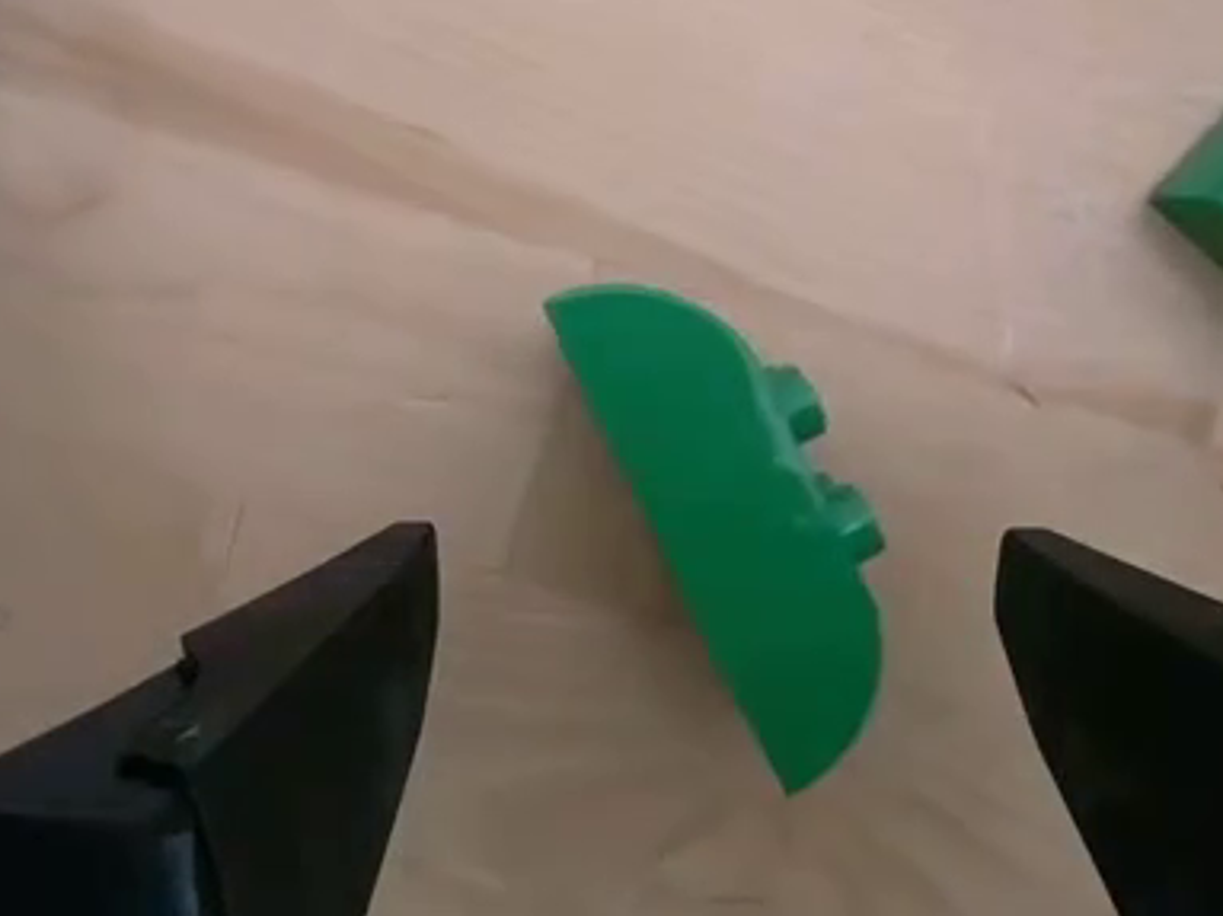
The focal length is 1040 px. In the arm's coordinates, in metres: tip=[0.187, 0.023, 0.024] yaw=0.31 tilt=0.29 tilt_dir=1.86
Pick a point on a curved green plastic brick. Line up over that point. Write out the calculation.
Curved green plastic brick: pixel (739, 528)
Where the gripper would land: (698, 552)
Offset right in the picture ≈ 0.005 m
Offset up in the picture ≈ 0.004 m
Picture right, in the arm's axes = (cos(yaw), sin(yaw)) = (cos(0.31), sin(0.31)) = (0.952, 0.305)
Picture up, in the arm's axes = (-sin(yaw), cos(yaw)) = (-0.305, 0.952)
Move = offset right × picture right + offset up × picture up = 0.005 × (0.952, 0.305) + 0.004 × (-0.305, 0.952) = (0.004, 0.005) m
New position = tip + move = (0.187, 0.023) + (0.004, 0.005) = (0.191, 0.028) m
Distance to move = √(0.004² + 0.005²) = 0.006 m
Lined up already (within 0.02 m)? 0.006 < 0.02, so yes
